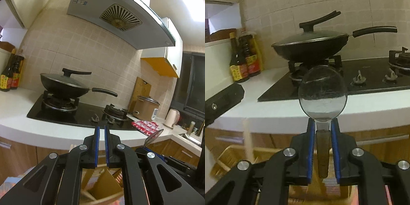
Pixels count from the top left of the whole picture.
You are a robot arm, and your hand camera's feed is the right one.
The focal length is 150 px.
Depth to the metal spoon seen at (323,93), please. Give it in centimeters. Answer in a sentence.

The estimated depth of the metal spoon seen at (323,93) from the camera is 11.5 centimeters.

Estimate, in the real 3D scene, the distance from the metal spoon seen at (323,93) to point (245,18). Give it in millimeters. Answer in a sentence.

From the metal spoon seen at (323,93) to point (245,18) it is 992 millimeters.

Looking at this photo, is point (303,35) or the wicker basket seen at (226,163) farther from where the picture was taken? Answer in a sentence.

Of the pair point (303,35) and the wicker basket seen at (226,163), the one farther out is point (303,35).

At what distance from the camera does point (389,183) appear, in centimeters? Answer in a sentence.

Point (389,183) sits 6.2 centimeters from the camera.

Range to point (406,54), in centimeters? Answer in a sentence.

Measured from the camera, point (406,54) is 50.0 centimeters away.

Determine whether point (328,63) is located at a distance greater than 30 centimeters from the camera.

yes

